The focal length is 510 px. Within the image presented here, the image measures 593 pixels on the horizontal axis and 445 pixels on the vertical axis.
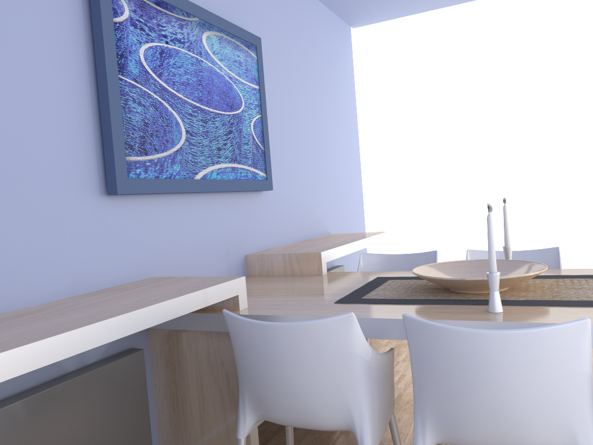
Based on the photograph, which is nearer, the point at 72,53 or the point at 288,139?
the point at 72,53

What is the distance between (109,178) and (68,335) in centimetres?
85

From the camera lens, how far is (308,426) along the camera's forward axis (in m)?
1.56

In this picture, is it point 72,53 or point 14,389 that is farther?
point 72,53

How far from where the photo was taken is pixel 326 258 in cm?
275

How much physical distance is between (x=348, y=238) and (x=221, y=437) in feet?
5.74

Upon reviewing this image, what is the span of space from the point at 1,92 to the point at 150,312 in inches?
33.3

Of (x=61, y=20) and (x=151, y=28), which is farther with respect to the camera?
(x=151, y=28)

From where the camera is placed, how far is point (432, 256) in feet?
9.18

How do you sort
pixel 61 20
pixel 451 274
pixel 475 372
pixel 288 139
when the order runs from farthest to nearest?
pixel 288 139
pixel 451 274
pixel 61 20
pixel 475 372

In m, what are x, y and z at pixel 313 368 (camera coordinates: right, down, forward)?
(0.05, 0.42, 1.47)

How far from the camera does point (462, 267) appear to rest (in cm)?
220

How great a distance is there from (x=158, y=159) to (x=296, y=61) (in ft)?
5.97

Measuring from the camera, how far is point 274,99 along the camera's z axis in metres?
3.31

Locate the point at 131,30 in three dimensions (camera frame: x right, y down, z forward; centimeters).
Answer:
(-66, -77, 206)

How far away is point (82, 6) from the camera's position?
6.33ft

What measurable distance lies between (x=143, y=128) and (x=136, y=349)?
884mm

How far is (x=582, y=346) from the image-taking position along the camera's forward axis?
1196 mm

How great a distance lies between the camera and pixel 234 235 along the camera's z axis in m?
2.79

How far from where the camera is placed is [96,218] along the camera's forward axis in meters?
1.94

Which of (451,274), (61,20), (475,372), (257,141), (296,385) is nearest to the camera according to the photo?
(475,372)

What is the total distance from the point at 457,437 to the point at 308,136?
2707mm

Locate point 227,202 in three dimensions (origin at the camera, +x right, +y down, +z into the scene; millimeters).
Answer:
(-370, -107, 2746)
